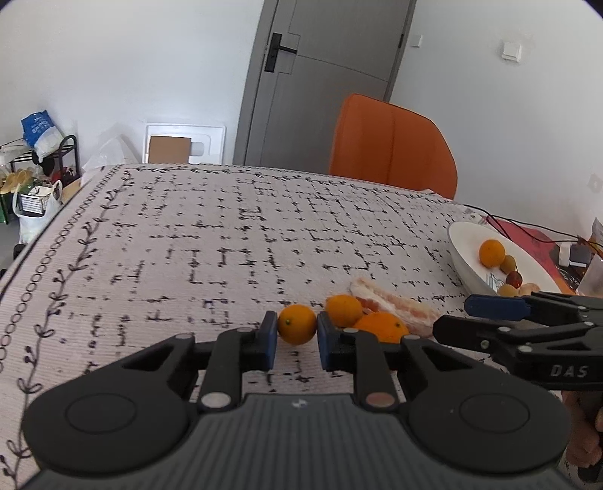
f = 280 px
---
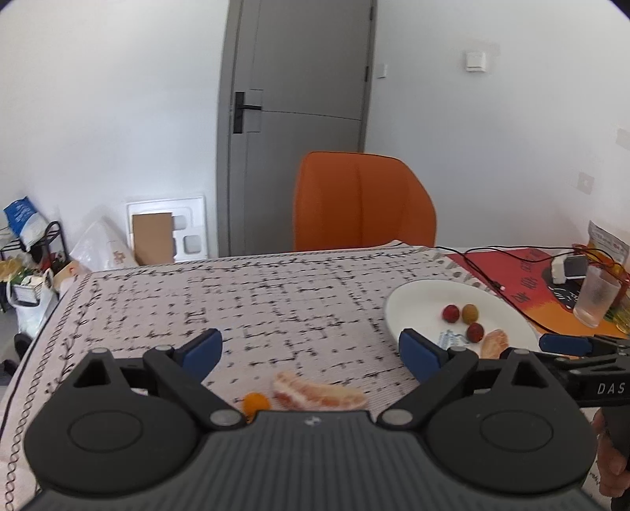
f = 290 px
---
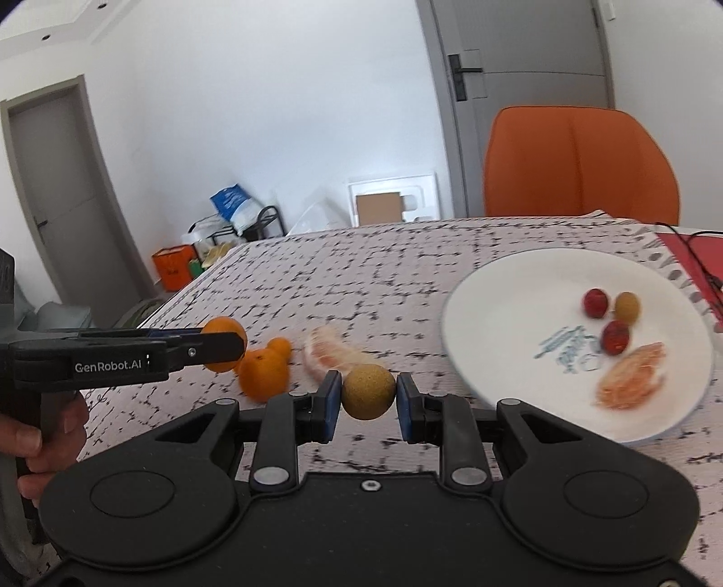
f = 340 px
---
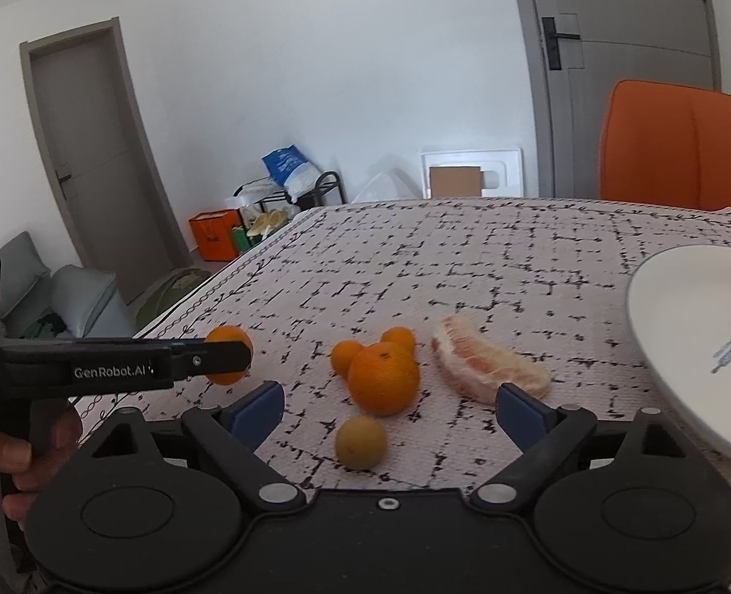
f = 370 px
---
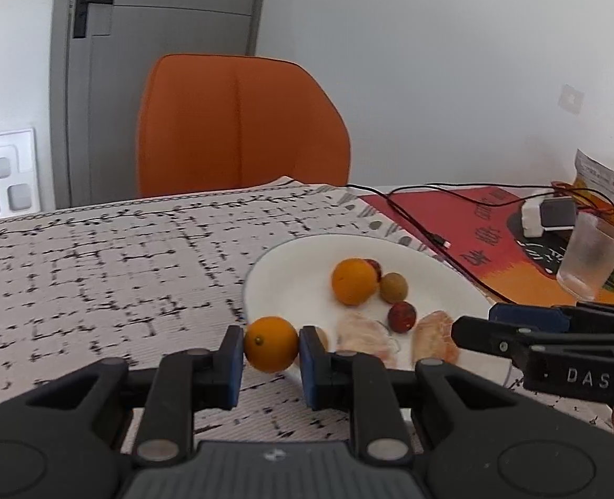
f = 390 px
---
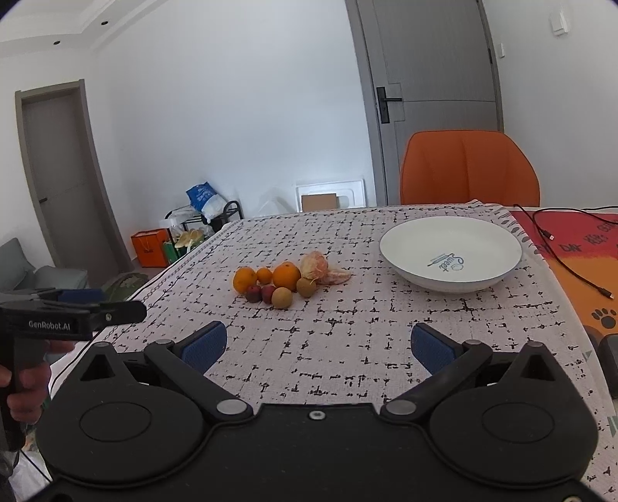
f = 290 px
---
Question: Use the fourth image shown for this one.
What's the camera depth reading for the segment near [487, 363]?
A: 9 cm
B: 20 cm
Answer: B: 20 cm

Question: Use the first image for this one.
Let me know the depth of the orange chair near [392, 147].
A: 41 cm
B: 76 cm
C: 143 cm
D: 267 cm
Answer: B: 76 cm

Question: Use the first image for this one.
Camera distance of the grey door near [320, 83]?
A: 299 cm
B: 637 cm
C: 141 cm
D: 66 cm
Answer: C: 141 cm

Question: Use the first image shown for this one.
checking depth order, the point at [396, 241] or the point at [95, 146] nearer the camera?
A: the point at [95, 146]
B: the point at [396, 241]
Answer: B: the point at [396, 241]

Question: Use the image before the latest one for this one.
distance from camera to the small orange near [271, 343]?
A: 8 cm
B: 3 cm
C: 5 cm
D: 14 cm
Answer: D: 14 cm

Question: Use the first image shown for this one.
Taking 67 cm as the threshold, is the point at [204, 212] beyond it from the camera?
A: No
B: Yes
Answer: A: No

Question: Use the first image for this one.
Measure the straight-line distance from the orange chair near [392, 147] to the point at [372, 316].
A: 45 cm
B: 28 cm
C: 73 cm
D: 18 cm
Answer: C: 73 cm

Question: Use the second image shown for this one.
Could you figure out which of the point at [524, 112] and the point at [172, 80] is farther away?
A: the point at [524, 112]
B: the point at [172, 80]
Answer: B: the point at [172, 80]

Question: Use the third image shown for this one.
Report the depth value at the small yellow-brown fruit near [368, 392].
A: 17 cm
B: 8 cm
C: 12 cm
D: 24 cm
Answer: C: 12 cm

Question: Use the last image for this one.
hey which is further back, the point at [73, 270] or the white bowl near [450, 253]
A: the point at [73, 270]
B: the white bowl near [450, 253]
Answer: A: the point at [73, 270]

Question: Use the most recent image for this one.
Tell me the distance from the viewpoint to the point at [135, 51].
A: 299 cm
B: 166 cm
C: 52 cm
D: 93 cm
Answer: B: 166 cm

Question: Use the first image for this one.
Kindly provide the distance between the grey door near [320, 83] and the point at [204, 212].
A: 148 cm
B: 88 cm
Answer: A: 148 cm

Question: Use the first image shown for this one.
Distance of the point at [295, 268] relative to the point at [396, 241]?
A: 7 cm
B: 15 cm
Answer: B: 15 cm

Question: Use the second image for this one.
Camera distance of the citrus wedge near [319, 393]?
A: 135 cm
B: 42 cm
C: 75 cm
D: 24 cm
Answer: D: 24 cm

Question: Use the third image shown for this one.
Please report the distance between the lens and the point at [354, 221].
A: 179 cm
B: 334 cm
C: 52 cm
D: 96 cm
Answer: A: 179 cm

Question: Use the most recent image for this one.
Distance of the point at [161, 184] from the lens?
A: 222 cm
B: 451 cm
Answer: A: 222 cm

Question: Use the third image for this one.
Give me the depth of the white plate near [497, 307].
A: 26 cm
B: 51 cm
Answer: A: 26 cm

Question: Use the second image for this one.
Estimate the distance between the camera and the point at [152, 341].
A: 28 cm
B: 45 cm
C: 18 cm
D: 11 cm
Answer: A: 28 cm

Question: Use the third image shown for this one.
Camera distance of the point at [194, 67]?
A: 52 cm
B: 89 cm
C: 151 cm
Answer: C: 151 cm

